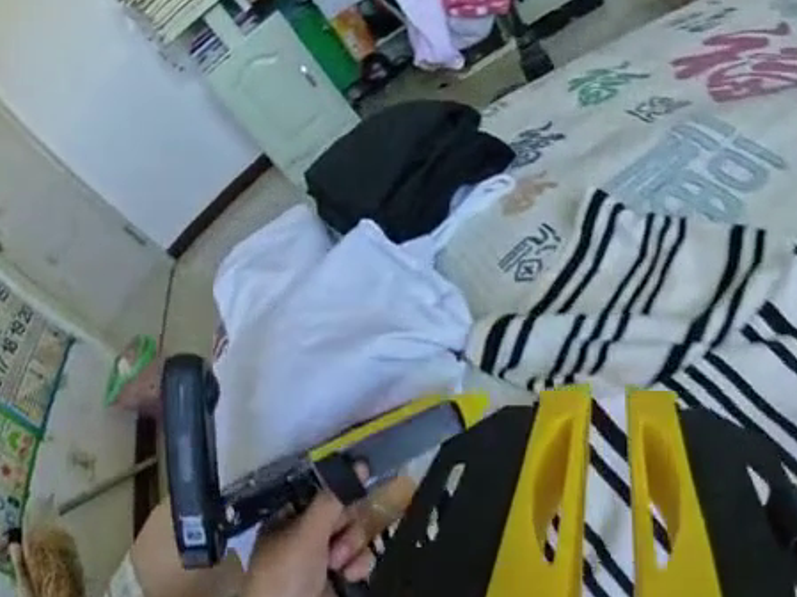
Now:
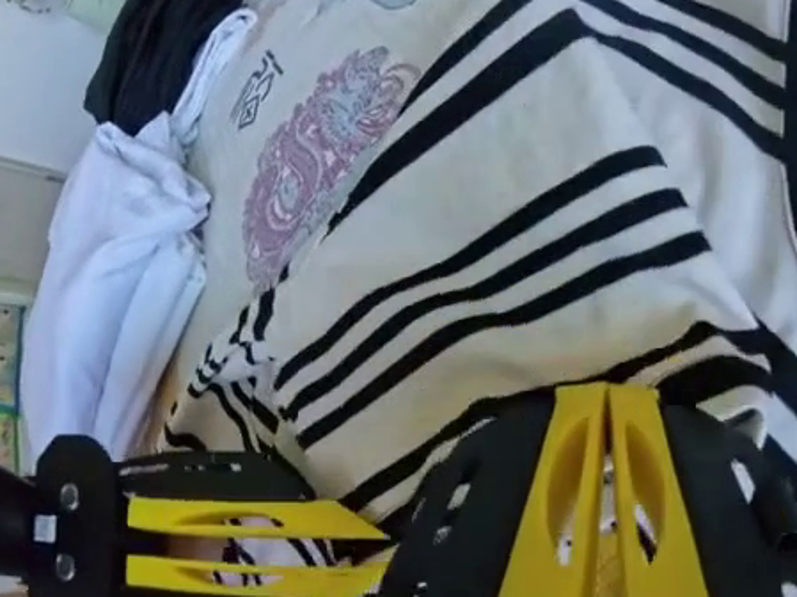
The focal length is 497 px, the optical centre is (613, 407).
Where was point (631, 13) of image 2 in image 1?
out of view
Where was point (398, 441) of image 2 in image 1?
hidden
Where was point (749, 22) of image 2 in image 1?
out of view
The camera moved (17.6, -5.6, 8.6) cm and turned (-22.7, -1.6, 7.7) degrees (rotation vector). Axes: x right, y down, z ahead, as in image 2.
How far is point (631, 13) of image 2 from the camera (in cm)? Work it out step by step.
Same point in image 1: out of view, so can't triangulate
Depth ~ 17.3 cm
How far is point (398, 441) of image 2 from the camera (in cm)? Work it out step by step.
Same point in image 1: hidden, so can't triangulate
Depth ~ 19.0 cm
